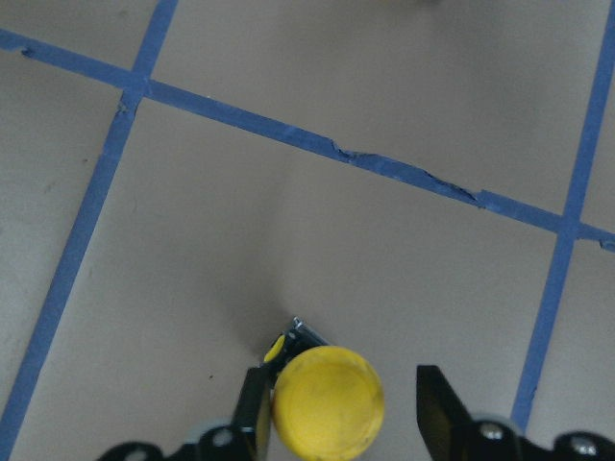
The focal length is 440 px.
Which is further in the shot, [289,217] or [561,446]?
[289,217]

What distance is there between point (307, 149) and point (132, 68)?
98mm

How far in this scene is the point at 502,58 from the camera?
0.24 metres

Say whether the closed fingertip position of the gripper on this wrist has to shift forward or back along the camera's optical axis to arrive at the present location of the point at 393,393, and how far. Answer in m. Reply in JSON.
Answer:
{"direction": "forward", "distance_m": 0.063}

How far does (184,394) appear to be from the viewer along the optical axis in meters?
0.22

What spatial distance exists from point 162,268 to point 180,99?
3.41 inches

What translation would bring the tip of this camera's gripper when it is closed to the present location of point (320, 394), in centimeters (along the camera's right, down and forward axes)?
(-0.8, -0.5, -1.3)

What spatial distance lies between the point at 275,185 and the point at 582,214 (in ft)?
0.54

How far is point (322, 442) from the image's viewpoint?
0.475 ft

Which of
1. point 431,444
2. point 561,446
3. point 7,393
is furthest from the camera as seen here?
point 7,393

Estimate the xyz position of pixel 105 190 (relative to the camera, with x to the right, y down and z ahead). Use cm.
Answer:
(-10.4, -1.9, 22.1)

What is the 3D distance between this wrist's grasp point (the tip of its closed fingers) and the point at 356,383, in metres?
0.01

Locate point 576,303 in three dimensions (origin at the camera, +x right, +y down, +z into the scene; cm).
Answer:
(13.8, 4.0, 23.3)

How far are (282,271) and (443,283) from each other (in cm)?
8.3

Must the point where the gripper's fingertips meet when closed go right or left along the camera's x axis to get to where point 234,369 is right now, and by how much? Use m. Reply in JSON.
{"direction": "left", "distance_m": 0.049}

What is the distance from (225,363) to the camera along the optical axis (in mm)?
218

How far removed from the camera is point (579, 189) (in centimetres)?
23.8

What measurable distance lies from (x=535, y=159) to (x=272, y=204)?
143mm

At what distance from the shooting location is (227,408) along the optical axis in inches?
8.53

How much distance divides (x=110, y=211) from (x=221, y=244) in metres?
0.06

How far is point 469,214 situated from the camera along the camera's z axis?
0.23 meters

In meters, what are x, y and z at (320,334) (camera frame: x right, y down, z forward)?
(0.004, 0.054, 0.223)

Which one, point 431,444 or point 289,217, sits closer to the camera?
point 431,444

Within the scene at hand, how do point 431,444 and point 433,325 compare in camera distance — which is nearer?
point 431,444

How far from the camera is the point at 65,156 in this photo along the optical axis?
221mm

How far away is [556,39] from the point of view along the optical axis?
9.62 inches

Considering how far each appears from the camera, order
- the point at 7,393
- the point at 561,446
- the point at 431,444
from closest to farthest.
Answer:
the point at 561,446 → the point at 431,444 → the point at 7,393
